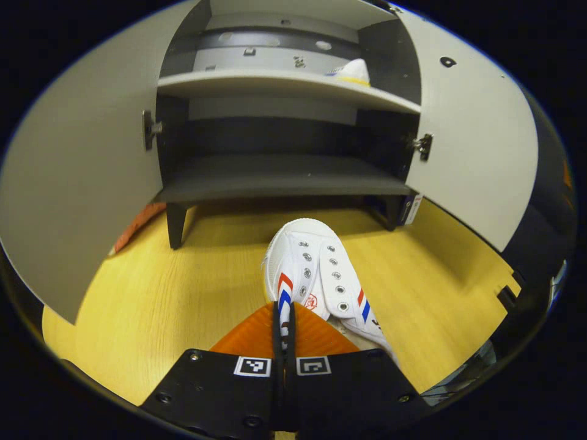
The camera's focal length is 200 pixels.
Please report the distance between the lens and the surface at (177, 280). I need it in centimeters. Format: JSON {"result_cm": 24.6}
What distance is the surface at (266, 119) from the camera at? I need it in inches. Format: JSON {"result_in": 17.3}
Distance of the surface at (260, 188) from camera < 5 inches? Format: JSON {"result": false}
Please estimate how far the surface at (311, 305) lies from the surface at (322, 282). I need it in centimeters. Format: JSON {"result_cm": 2.5}
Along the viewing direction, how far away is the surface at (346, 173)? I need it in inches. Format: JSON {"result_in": 14.3}
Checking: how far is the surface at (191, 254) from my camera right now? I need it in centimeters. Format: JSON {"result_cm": 29.9}
